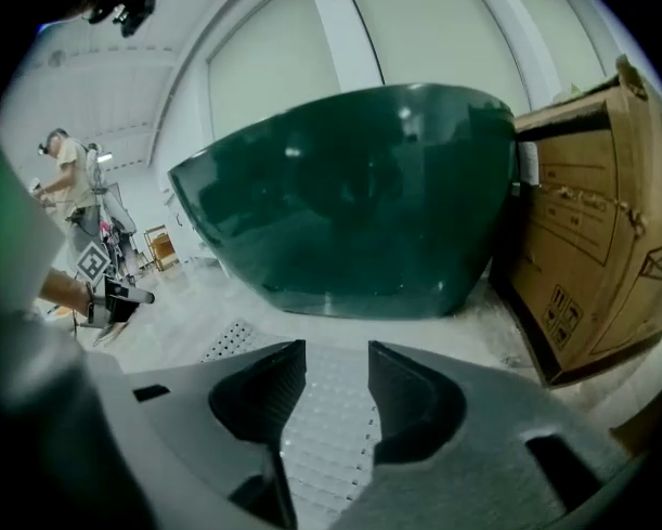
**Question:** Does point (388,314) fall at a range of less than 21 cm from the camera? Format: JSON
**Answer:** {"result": false}

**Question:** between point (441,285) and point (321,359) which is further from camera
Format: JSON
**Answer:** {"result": "point (321,359)"}

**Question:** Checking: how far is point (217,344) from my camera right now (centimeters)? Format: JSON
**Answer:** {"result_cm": 46.0}

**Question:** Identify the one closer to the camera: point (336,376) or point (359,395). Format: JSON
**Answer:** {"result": "point (359,395)"}

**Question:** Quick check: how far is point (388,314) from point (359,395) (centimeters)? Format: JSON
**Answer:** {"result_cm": 22.0}

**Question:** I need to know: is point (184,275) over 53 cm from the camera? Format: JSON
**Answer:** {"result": true}

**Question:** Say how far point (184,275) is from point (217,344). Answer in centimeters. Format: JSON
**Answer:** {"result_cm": 123.4}

